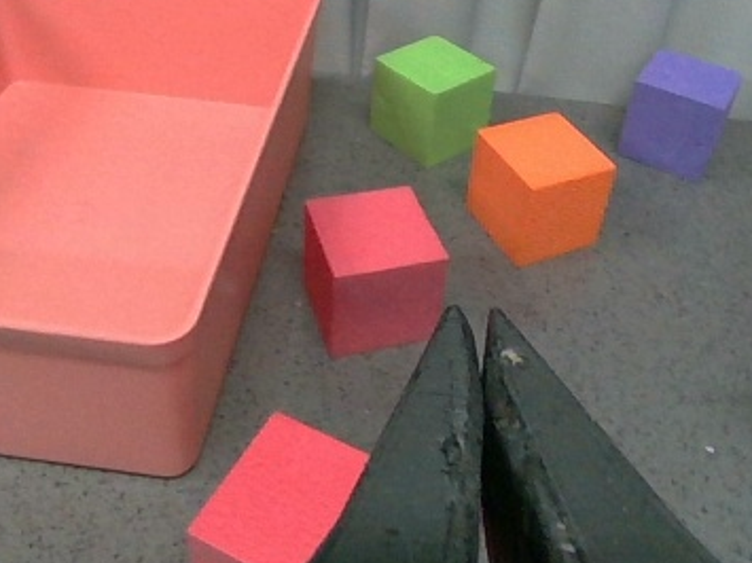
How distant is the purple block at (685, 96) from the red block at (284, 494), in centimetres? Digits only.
38.9
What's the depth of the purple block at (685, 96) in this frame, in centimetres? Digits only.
56.2
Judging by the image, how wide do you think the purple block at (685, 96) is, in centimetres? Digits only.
6.2
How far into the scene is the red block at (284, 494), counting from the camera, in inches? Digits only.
12.0
